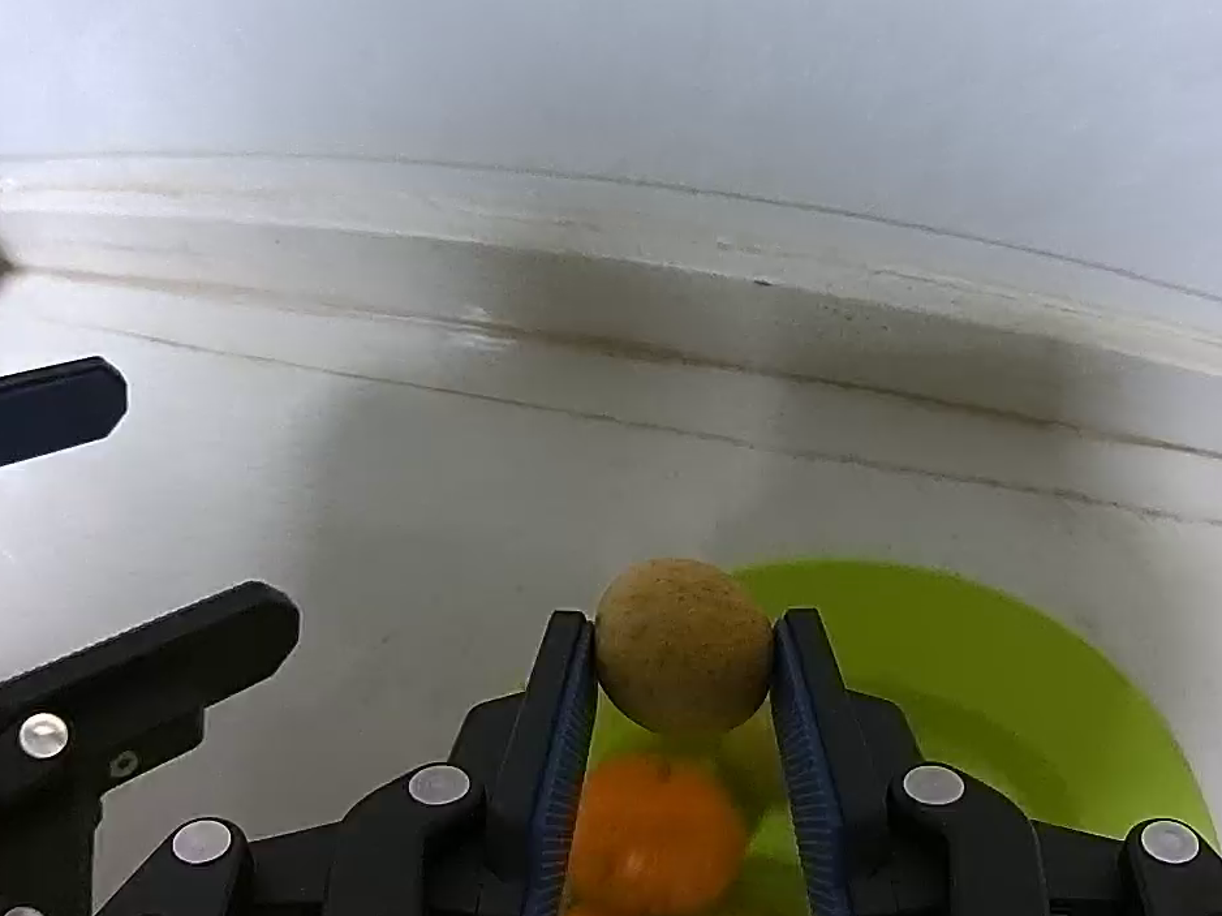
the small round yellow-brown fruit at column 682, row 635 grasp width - 1.0 inches
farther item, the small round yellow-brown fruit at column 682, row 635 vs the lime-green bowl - The lime-green bowl
